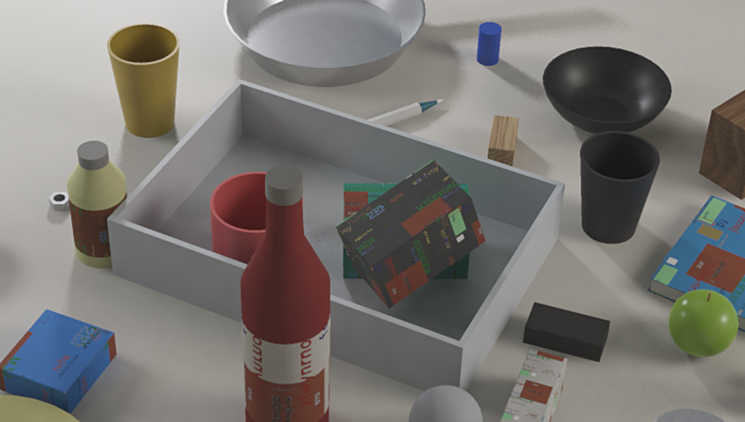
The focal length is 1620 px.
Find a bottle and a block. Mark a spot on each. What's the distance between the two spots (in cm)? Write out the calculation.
Bottle: at (94, 202), depth ≈ 158.2 cm
Block: at (566, 331), depth ≈ 155.6 cm
Offset in the image plane ≈ 47.4 cm
Depth offset = 158.2 − 155.6 = 2.6 cm
Distance = √(offset in the image plane² + depth offset²) = √(47.4² + 2.6²) = 47.5 cm
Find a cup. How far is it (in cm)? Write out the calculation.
Location: (146, 76)
Opposite edges: (143, 23), (143, 137)
Size in pixels = 137 − 23 = 114 px
True size ≈ 12.6 cm
Distance = focal length × true size / size in pixels = 1620 × 12.6 / 114 = 179.1 cm
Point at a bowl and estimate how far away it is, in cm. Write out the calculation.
Location: (606, 89)
Opposite edges: (546, 91), (670, 87)
Size in pixels = √((670 − 546)² + (91 − 87)²) = 124 px
True size ≈ 14.0 cm
Distance = focal length × true size / size in pixels = 1620 × 14.0 / 124 = 182.9 cm
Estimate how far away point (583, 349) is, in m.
1.554
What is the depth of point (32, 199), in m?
1.718
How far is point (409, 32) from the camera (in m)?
1.933
